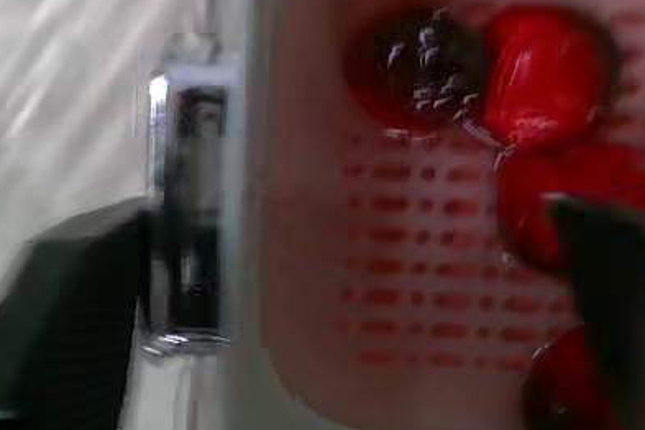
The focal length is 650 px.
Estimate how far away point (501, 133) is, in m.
0.146
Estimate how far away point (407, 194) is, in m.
0.154
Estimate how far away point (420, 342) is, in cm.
15.7
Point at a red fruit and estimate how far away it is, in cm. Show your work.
Position in the image: (548, 94)
Edge pixels: (548, 146), (553, 7)
Size in the image = √((553 − 548)² + (146 − 7)²) = 139 px
Actual size ≈ 3.1 cm
Depth = focal length × actual size / size in the image = 650 × 3.1 / 139 = 14.5 cm
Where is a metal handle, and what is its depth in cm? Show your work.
Position in the image: (187, 91)
Edge pixels: (183, 354), (193, 64)
Size in the image = √((193 − 183)² + (354 − 64)²) = 290 px
Actual size ≈ 4.3 cm
Depth = focal length × actual size / size in the image = 650 × 4.3 / 290 = 9.6 cm
